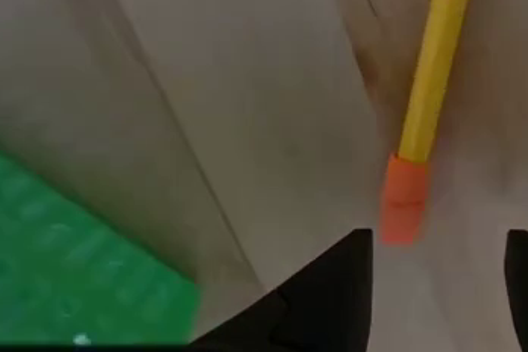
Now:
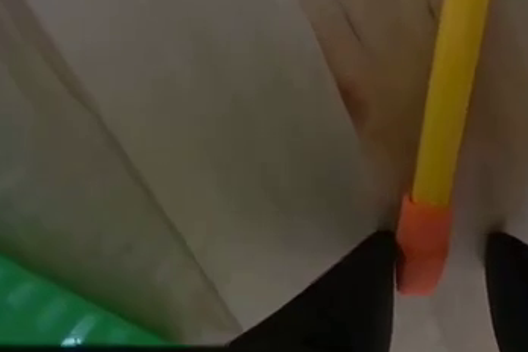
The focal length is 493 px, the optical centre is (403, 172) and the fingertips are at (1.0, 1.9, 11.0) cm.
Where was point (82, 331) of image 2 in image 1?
[113, 266]
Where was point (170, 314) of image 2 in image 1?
[191, 252]
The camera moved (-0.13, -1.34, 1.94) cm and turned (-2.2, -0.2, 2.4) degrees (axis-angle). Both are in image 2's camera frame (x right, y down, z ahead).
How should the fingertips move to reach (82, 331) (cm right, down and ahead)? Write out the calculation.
In image 1: (113, 266)
Lens distortion: small
Without the rotation = (113, 266) rotated by (2.2, 0.2, -2.4) degrees = (121, 258)
Disparity in y = 258 - 331 = -73 px
Pixels from centre = 258 - 172 = 86 px
Depth = (focal length * move down - pixels from centre * move ahead) / disparity = (493 * (-1.34) - 86 * 1.94) / (-73) = (-660.62 - 166.84) / (-73) = -827.46 / (-73) = 11.3 cm
Right of the camera ~ -7.5 cm
Down from the camera ~ 3.7 cm
Offset = (right, down, depth) - fingertips = (-7.5, 3.7, 11.3) - (1.0, 1.9, 11.0) = (-8.5, 1.8, 0.3) cm
If I closed now, would that point be between the fingertips? no
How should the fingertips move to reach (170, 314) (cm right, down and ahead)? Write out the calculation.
In image 1: (191, 252)
Lens distortion: small
Without the rotation = (191, 252) rotated by (2.2, 0.2, -2.4) degrees = (197, 241)
Disparity in y = 241 - 314 = -73 px
Pixels from centre = 241 - 172 = 69 px
Depth = (focal length * move down - pixels from centre * move ahead) / disparity = (493 * (-1.34) - 69 * 1.94) / (-73) = (-660.62 - 133.86) / (-73) = -794.48 / (-73) = 10.9 cm
Right of the camera = (x - centre x) * depth / focal length = (170 - 403) * 10.9 / 493 = -5.2 cm
Down from the camera = (y - centre y) * depth / focal length = (314 - 172) * 10.9 / 493 = 3.1 cm
Offset = (right, down, depth) - fingertips = (-5.2, 3.1, 10.9) - (1.0, 1.9, 11.0) = (-6.2, 1.2, -0.1) cm
If I closed now, would that point be between the fingertips? no
